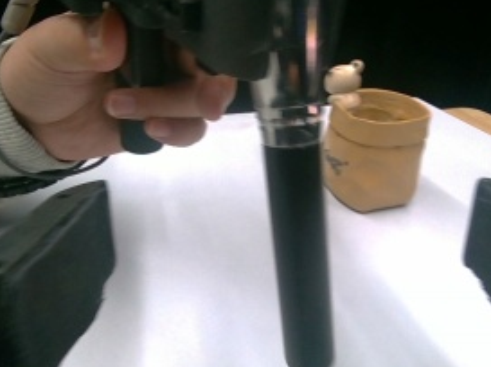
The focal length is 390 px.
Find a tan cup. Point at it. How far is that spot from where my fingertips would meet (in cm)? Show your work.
Where the fingertips would meet: at (283, 193), depth ≈ 11.2 cm
Tan cup: at (373, 139), depth ≈ 27.7 cm
Ahead = object depth - fingertip depth = 27.7 - 11.2 = 16.5 cm
Right of the fingertips ≈ 7.6 cm
Down from the fingertips ≈ -2.9 cm
Total distance = √(ahead² + right² + down²) = √(16.5² + 7.6² + (-2.9)²) = 18.4 cm
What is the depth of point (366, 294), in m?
0.231
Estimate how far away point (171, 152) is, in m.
0.404
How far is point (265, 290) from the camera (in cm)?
23.3
